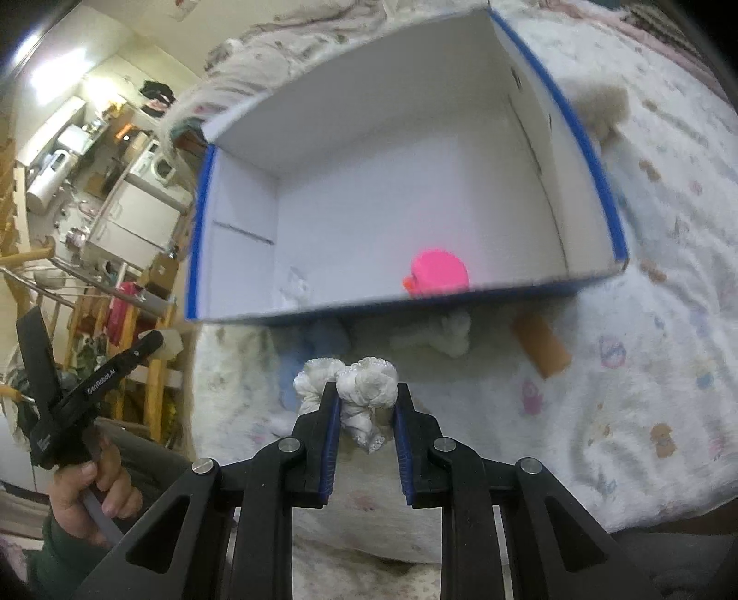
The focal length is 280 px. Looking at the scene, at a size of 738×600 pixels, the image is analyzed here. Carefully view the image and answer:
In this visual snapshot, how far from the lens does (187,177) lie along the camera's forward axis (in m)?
0.610

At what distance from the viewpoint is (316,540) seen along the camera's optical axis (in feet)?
0.698

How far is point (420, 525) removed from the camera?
17.9cm

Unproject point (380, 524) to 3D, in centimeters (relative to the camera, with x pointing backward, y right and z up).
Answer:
(-19.4, 1.1, -17.1)

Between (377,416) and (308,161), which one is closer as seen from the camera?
(377,416)

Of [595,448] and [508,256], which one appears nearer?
[595,448]

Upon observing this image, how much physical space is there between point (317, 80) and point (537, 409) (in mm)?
341

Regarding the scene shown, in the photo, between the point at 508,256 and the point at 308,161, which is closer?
the point at 508,256

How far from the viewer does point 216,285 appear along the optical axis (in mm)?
270

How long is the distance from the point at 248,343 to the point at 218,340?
3.13 inches

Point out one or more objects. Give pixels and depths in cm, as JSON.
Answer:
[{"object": "brown tube", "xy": [542, 347], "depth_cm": 18.0}, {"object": "knotted white cloth", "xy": [367, 385], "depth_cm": 10.8}, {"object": "pink toy", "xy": [439, 271], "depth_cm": 20.9}]

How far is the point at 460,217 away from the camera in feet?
0.769

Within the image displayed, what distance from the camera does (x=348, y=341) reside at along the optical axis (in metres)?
0.265

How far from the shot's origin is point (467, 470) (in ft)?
0.211

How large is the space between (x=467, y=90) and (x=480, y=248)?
17.4 centimetres

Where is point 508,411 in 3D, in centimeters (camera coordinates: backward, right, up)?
(-18.1, 10.3, -6.6)

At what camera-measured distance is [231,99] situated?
46.4 centimetres

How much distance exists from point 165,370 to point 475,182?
1.649 meters
